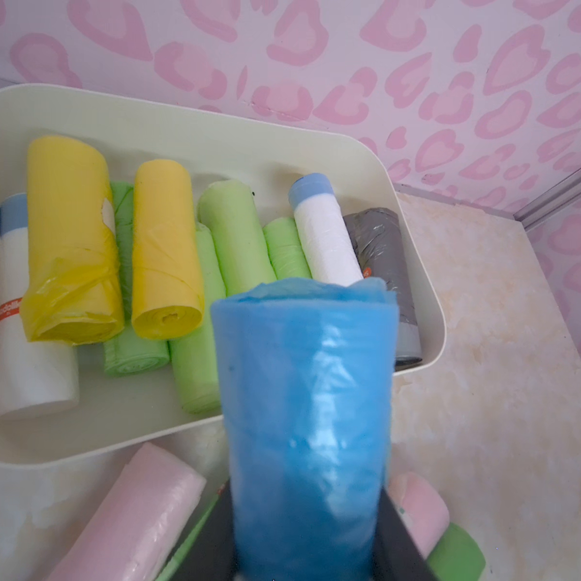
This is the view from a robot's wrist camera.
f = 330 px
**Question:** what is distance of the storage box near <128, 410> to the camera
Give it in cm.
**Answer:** 24.6cm.

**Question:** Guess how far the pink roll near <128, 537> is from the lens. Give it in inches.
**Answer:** 7.5in.

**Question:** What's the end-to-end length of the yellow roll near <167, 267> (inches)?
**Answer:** 5.3in.

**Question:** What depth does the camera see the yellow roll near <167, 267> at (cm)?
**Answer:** 21.6cm.

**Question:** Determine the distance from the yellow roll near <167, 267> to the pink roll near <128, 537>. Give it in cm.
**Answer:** 15.2cm.

